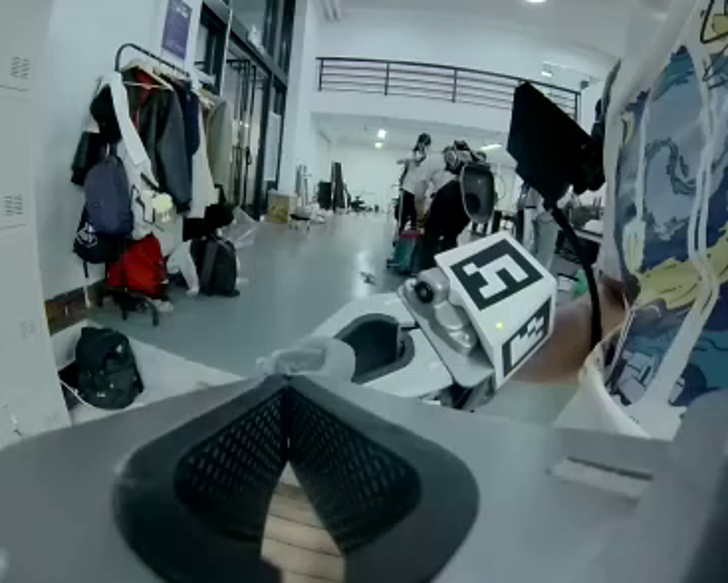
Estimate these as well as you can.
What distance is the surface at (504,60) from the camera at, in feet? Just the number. 13.8
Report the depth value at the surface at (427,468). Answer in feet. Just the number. 0.2
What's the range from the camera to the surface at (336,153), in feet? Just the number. 19.1
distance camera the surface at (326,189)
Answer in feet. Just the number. 18.0
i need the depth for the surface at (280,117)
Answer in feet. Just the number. 13.6
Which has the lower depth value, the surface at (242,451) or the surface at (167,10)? surface at (242,451)
